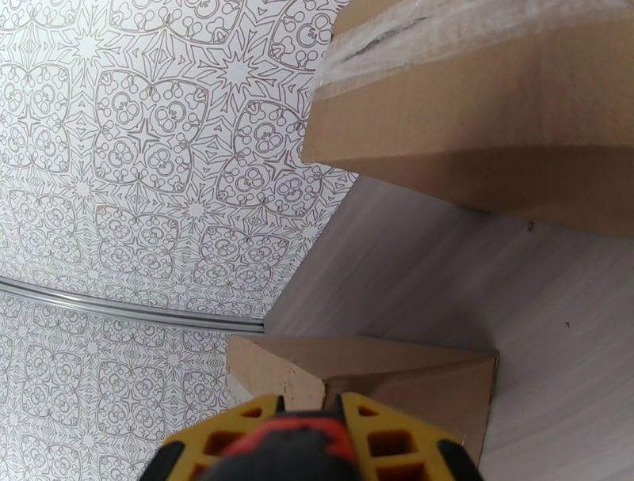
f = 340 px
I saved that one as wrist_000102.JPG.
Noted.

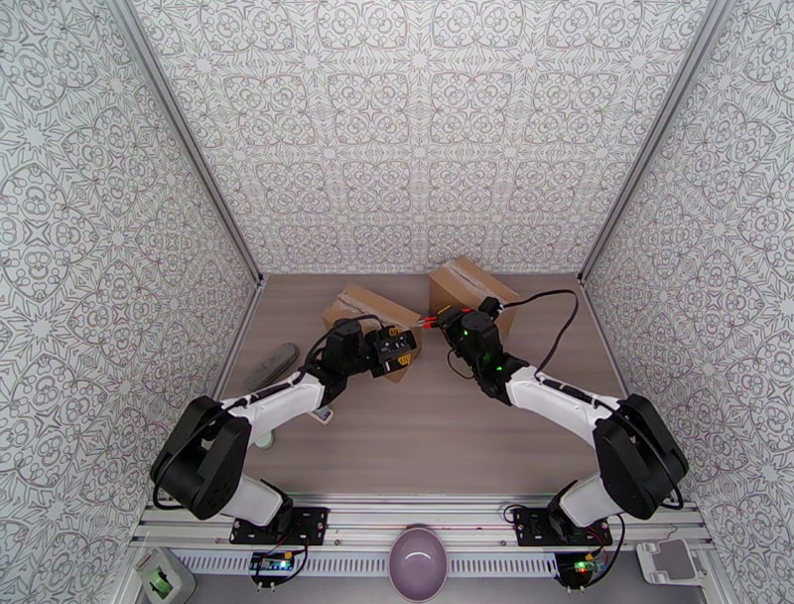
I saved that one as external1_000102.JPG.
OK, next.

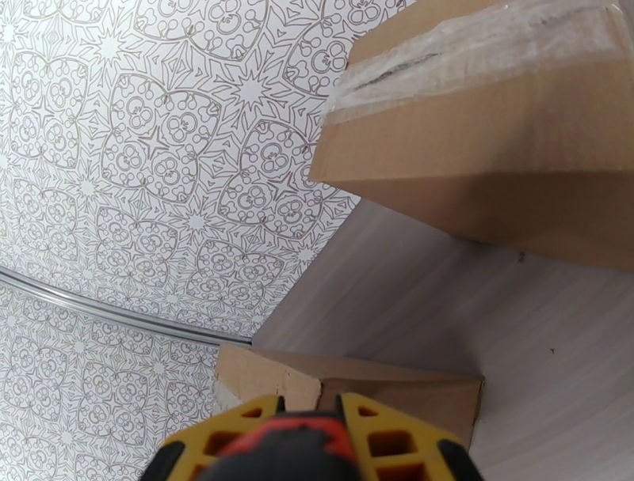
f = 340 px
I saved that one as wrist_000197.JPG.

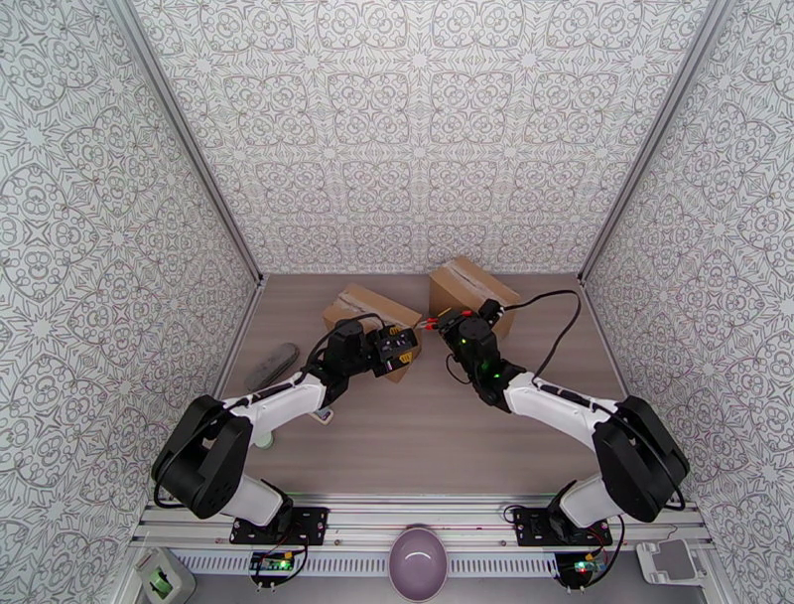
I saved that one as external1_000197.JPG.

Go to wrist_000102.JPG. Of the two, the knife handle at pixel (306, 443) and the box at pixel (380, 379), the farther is the box.
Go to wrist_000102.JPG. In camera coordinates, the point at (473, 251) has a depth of 27.2 cm.
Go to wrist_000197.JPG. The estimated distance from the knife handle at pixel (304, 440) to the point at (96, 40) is 47.3 cm.
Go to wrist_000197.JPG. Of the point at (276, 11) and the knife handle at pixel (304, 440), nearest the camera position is the knife handle at pixel (304, 440).
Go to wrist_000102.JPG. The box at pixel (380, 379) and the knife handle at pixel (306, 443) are 13.0 cm apart.
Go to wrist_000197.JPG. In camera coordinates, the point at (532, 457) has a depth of 15.8 cm.
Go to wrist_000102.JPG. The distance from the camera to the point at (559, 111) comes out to 6.5 cm.
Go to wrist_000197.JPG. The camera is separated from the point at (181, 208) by 50.8 cm.
